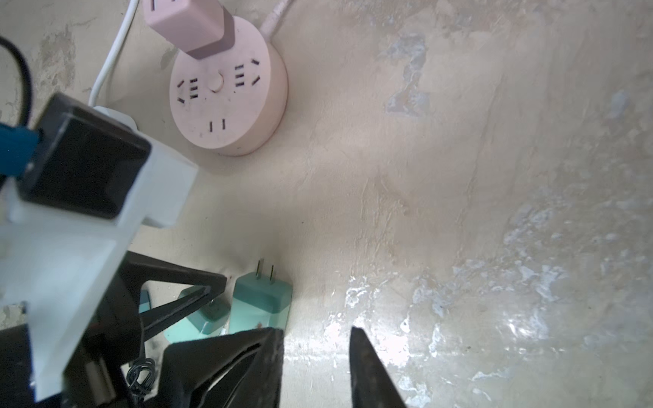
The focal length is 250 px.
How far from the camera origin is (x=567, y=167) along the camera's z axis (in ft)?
0.516

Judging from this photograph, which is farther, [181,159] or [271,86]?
[271,86]

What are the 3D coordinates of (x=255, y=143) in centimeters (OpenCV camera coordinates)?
(-5.9, -4.7, 21.0)

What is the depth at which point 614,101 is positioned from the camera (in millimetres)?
151

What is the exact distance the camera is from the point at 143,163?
9.0cm

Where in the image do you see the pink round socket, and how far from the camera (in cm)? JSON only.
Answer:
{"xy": [229, 95], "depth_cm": 19.6}

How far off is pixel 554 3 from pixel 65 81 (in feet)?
1.626

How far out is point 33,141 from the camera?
0.251 ft

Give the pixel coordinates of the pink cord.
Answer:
[284, 5]

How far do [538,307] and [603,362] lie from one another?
0.038 metres

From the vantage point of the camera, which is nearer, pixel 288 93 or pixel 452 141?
pixel 452 141

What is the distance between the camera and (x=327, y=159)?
7.94 inches

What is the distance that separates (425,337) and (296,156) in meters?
0.157

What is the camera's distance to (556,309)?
6.21 inches

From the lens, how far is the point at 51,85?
0.320m

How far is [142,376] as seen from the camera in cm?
25.0

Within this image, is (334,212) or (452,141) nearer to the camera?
(452,141)

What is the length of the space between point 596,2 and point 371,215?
0.175 meters

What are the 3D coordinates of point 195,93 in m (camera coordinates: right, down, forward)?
(-0.108, -0.086, 0.207)
